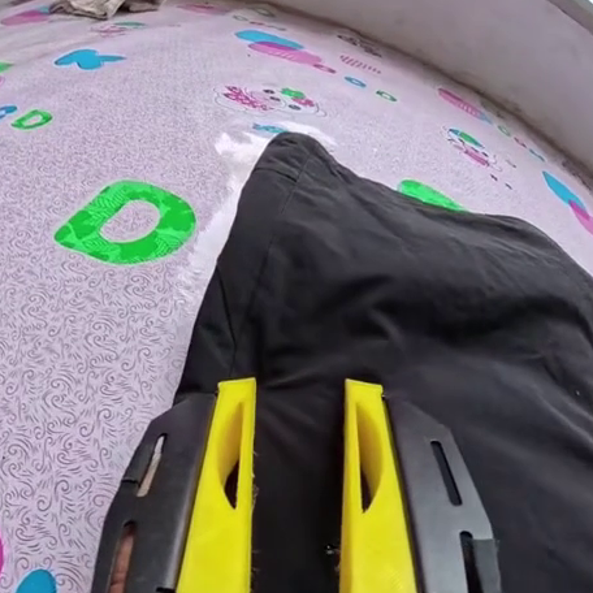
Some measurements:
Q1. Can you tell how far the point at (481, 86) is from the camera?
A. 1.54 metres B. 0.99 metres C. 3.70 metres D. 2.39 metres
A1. B

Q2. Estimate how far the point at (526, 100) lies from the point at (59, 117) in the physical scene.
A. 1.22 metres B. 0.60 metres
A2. A

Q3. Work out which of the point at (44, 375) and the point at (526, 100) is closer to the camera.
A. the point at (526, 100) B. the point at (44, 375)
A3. B

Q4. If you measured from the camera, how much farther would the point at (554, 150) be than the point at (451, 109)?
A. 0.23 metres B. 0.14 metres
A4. A

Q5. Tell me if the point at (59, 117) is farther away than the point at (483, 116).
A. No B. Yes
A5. A

